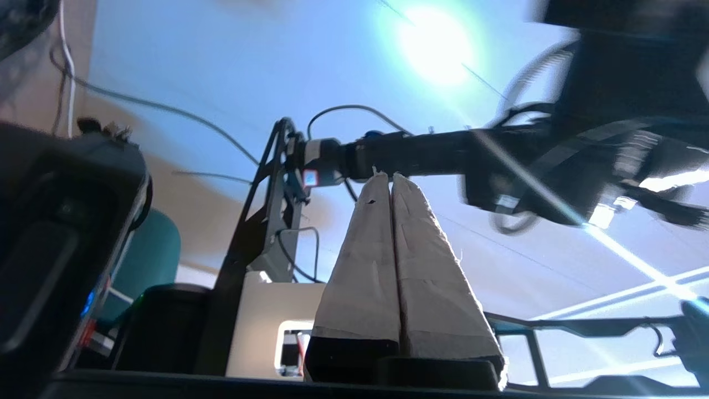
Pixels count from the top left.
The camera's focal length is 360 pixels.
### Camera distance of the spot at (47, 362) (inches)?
Its depth is about 9.7 in.

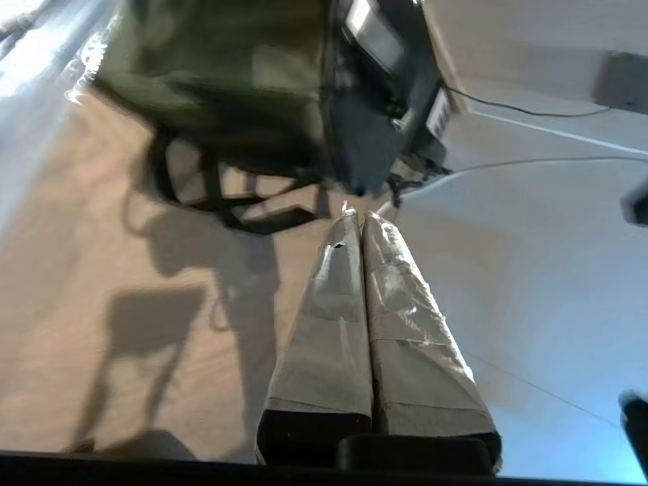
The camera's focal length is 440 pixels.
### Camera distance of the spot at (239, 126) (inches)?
Its depth is about 14.7 in.

